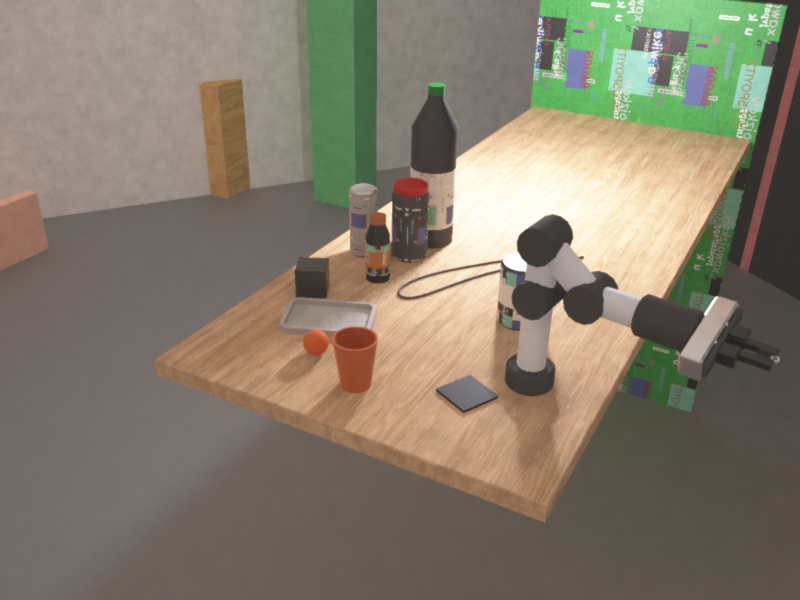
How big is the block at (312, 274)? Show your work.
Actual size ~ 7.1 cm
Edge pixels: (312, 257), (312, 297)
Size in pixels = 297 - 257 = 40 px
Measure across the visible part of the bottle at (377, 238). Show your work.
Actual size ~ 13.1 cm
Edge pixels: (377, 212), (377, 283)
Size in pixels = 283 - 212 = 71 px
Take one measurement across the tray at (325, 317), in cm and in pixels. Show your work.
Actual size ~ 15.3 cm
Edge pixels: (283, 315), (374, 320)
Size in pixels = sqrt((374 - 283)**2 + (320 - 315)**2) = 91 px
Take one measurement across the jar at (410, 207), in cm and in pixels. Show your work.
Actual size ~ 15.7 cm
Edge pixels: (409, 262), (411, 178)
Size in pixels = sqrt((411 - 409)**2 + (262 - 178)**2) = 84 px
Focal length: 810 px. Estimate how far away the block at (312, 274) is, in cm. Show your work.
Distance = focal length * actual size / size in pixels = 810 * 7.1 / 40 = 143.8 cm
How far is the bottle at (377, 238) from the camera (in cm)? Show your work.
Distance = focal length * actual size / size in pixels = 810 * 13.1 / 71 = 149.5 cm
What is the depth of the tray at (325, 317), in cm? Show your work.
Distance = focal length * actual size / size in pixels = 810 * 15.3 / 91 = 136.2 cm
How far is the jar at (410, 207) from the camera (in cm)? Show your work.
Distance = focal length * actual size / size in pixels = 810 * 15.7 / 84 = 151.4 cm
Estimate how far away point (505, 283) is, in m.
1.303
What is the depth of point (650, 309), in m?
1.025
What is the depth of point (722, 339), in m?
0.990
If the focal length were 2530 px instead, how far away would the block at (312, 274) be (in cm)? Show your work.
Distance = focal length * actual size / size in pixels = 2530 * 7.1 / 40 = 449.1 cm
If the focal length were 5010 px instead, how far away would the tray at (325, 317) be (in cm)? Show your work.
Distance = focal length * actual size / size in pixels = 5010 * 15.3 / 91 = 842.3 cm
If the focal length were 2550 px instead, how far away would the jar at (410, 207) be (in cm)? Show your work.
Distance = focal length * actual size / size in pixels = 2550 * 15.7 / 84 = 476.6 cm
